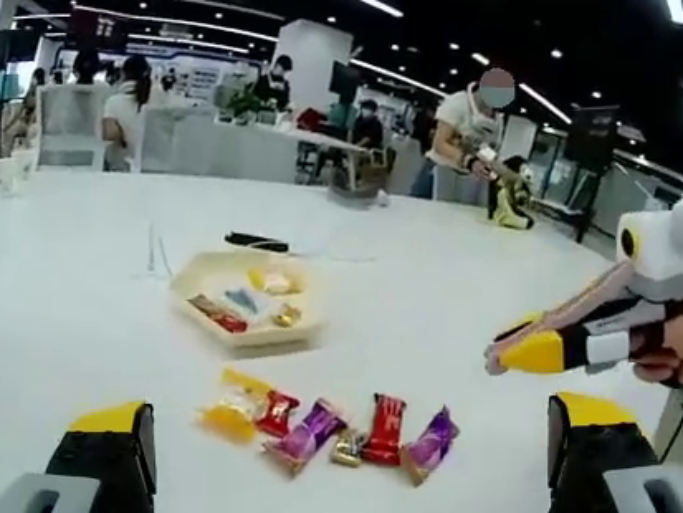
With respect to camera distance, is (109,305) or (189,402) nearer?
(189,402)

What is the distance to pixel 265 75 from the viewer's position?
11.910 feet

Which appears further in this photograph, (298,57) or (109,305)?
(298,57)

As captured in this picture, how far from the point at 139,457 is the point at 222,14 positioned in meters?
6.26

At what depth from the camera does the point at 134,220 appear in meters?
0.61

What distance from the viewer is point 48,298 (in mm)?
334

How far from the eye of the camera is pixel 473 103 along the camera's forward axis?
1431 millimetres

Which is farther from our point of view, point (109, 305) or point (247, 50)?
point (247, 50)

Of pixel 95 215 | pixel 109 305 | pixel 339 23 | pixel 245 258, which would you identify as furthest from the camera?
pixel 339 23

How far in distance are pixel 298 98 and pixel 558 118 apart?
14.012 ft

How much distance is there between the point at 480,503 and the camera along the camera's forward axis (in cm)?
23.9

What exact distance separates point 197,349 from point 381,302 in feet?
1.00

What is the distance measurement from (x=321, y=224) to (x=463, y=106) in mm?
1061

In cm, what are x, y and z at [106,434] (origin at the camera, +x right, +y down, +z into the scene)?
(-6.4, 4.9, 7.0)

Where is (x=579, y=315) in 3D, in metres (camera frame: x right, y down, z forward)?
(0.177, 0.046, 0.215)

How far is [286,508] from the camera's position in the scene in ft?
0.71

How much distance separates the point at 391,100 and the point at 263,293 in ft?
17.01

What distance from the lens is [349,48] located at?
4.85 metres

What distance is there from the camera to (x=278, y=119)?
378.0cm

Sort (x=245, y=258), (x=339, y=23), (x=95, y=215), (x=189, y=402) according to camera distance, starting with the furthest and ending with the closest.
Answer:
(x=339, y=23)
(x=95, y=215)
(x=245, y=258)
(x=189, y=402)

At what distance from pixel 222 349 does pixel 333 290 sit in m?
0.23

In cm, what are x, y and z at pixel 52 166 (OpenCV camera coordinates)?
(-167.3, -49.3, 145.4)

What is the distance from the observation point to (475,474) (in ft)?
0.89
